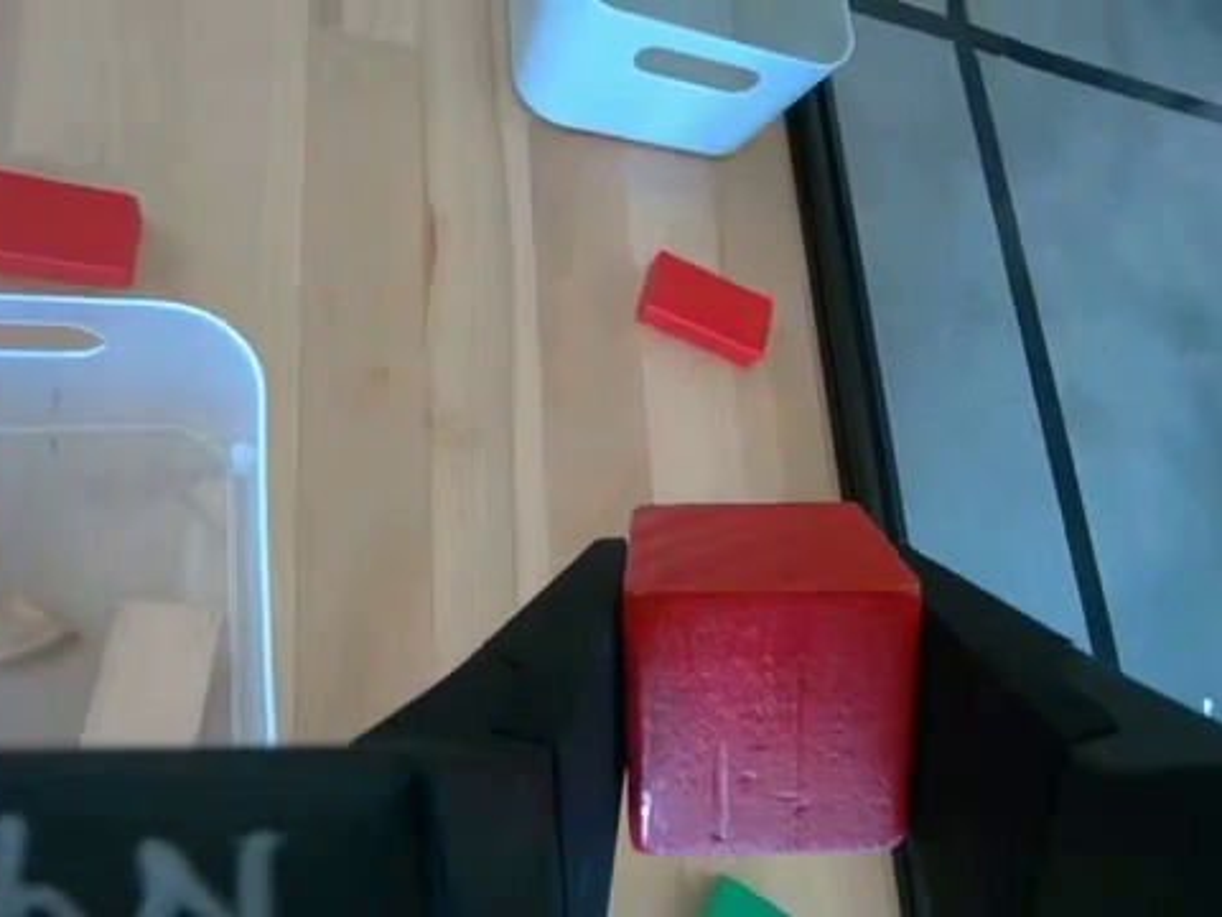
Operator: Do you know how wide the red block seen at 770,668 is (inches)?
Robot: 1.2 in
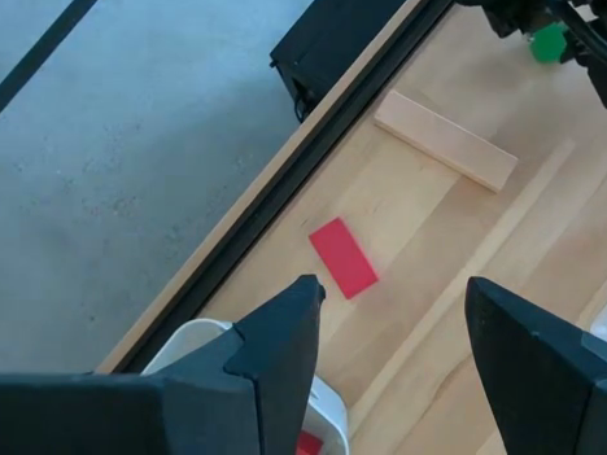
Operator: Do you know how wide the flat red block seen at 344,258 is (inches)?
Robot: 1.3 in
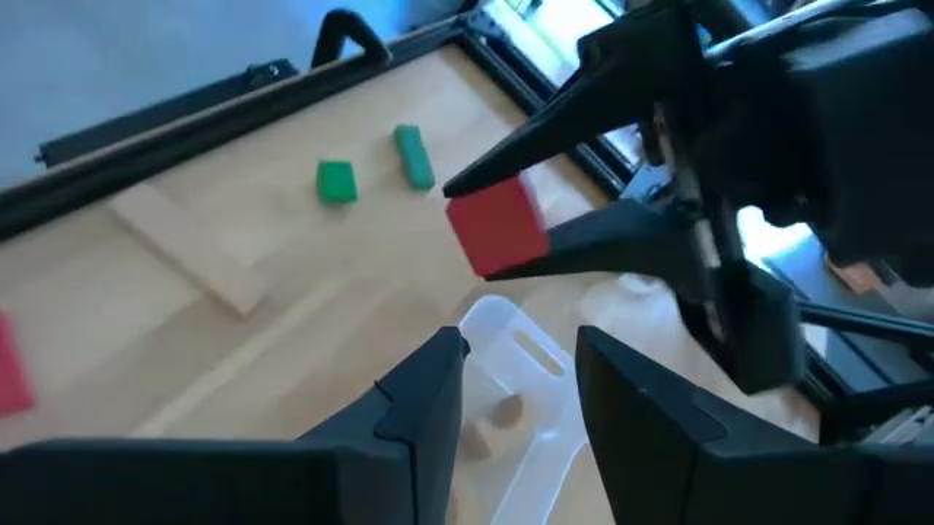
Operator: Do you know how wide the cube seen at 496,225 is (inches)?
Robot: 1.2 in
